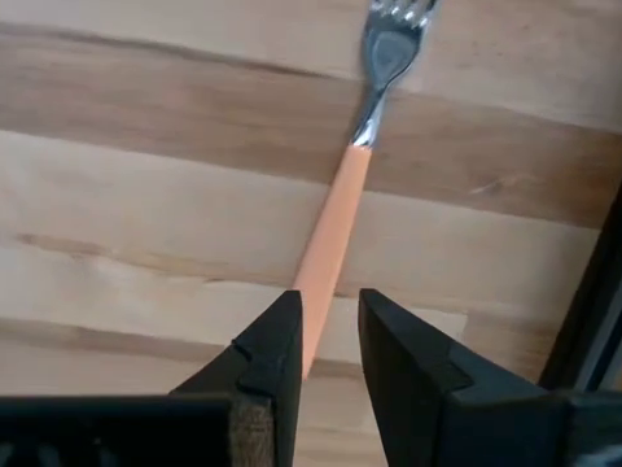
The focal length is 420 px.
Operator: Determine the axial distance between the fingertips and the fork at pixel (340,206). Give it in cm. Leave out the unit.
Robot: 8.7
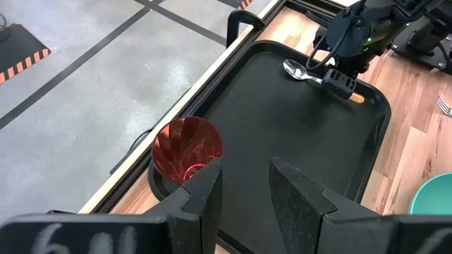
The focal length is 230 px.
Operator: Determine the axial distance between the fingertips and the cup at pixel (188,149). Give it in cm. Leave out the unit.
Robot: 22.1
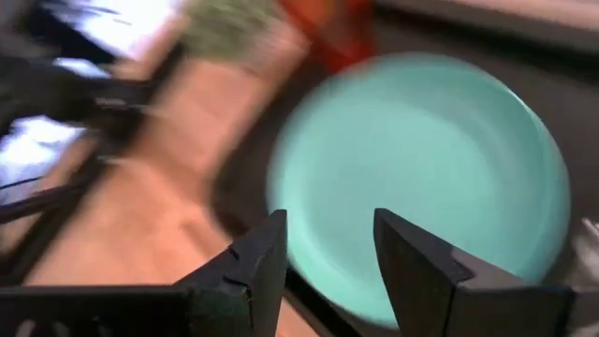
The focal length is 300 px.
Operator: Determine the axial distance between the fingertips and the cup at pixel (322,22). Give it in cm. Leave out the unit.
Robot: 25.7
